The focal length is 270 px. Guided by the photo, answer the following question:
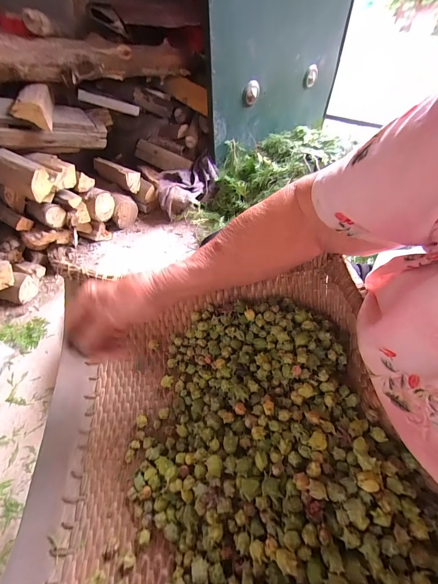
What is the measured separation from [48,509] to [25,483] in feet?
1.289

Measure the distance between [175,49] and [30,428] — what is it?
4.511ft

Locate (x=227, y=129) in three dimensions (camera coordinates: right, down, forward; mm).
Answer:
(38, -691, 1164)

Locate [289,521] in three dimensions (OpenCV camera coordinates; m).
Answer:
(0.059, 0.194, 0.231)

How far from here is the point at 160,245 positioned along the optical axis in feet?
3.508

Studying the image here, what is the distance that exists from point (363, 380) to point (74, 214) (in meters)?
0.958

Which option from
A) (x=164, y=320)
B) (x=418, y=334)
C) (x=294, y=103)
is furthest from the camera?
(x=294, y=103)

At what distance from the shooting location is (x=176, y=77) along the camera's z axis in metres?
1.128

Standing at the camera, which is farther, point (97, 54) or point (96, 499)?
point (97, 54)

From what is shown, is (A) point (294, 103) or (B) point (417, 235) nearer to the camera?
(B) point (417, 235)

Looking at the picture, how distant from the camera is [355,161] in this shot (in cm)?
24.1

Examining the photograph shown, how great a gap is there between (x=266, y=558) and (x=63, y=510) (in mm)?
225

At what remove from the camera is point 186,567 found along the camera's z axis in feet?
0.852

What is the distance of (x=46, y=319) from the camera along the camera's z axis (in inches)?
33.25

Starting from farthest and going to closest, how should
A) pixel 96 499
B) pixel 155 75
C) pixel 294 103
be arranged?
pixel 294 103 → pixel 155 75 → pixel 96 499

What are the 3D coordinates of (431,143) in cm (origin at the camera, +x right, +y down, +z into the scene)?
(14.7, -10.3, 19.0)

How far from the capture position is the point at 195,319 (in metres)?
0.409

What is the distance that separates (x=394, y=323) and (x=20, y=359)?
2.947 ft

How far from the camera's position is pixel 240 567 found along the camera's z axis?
9.49 inches

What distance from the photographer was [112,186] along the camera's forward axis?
44.17 inches

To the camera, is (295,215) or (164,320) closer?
(295,215)

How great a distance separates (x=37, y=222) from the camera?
916 mm

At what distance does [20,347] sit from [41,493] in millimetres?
595
